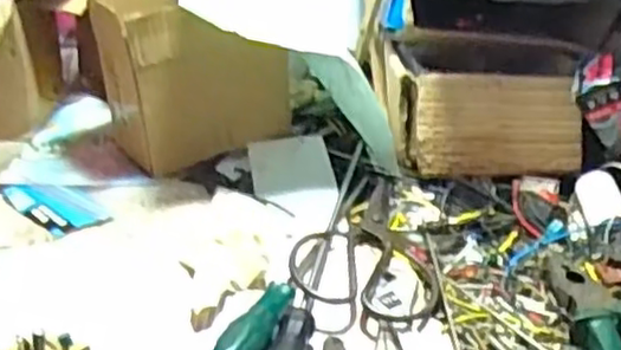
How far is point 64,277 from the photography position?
1.877 ft

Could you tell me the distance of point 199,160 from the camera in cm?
72.3

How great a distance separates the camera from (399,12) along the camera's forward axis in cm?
71.9

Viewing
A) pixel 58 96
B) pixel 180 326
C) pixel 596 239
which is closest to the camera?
pixel 180 326

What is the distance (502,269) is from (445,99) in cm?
15.7

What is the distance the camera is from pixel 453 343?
0.511 metres

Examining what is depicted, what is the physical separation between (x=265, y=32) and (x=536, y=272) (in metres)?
0.268

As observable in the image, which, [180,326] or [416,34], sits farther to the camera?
[416,34]

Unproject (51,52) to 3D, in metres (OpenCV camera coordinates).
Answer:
(-0.266, -0.126, 0.820)

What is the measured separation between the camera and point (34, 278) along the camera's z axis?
0.570m

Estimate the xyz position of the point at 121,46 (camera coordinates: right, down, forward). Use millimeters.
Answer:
(-155, -105, 656)

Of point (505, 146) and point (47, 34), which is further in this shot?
point (47, 34)

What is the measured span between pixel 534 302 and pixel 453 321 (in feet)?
0.223

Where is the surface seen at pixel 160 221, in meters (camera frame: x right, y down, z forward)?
(-0.120, 0.037, 0.641)

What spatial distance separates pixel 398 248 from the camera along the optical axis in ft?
1.979

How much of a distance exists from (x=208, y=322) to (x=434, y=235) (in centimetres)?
19.3

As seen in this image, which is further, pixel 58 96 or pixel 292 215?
pixel 58 96

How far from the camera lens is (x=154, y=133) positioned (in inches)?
26.83

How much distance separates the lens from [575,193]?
0.662 metres

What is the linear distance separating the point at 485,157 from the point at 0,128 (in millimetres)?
458

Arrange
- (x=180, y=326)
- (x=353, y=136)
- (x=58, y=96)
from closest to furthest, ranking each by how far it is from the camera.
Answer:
(x=180, y=326)
(x=353, y=136)
(x=58, y=96)

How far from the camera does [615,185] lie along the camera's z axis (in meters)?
0.645

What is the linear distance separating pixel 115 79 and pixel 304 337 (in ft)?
1.037
